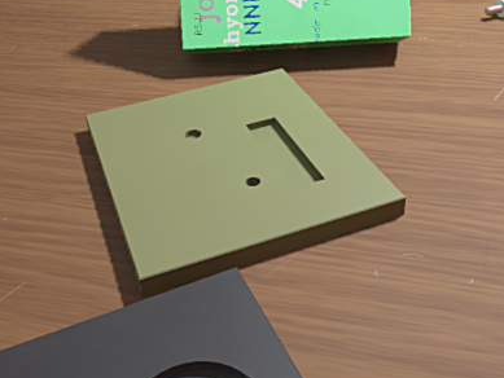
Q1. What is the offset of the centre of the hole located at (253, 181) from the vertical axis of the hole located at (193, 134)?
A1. About 5 cm

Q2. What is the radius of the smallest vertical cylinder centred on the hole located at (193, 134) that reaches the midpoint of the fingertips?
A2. About 20 cm

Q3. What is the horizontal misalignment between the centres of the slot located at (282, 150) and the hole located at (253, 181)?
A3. About 3 cm

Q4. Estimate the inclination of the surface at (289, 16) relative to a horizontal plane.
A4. About 59°

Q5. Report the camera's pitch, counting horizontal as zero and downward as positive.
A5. About 38°

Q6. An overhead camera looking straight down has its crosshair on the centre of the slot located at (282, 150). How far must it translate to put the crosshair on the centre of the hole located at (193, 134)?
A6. About 5 cm

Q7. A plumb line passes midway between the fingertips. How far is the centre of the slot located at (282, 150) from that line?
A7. About 19 cm

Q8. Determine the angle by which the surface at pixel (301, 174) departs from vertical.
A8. About 90°

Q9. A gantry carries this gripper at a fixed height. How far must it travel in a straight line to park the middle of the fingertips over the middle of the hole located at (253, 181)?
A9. About 16 cm

